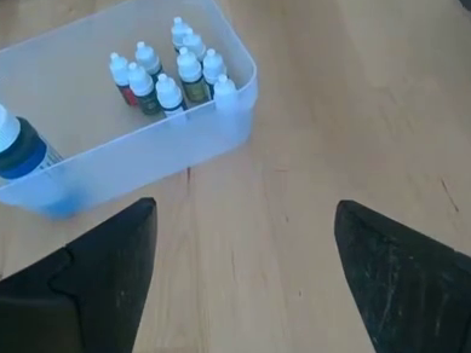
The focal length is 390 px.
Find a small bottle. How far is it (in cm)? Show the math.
Position in the image: (141, 81)
Endpoints: (131, 62), (155, 113)
Apparent size = sqrt((155 - 131)**2 + (113 - 62)**2) = 56 px
True size ~ 4.3 cm
Distance from the camera = focal length * true size / apparent size = 390 * 4.3 / 56 = 29.9 cm
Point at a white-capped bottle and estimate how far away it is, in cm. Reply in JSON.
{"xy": [145, 55], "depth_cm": 29.9}
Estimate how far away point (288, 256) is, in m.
0.242
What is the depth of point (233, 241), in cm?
25.4
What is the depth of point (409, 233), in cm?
8.2
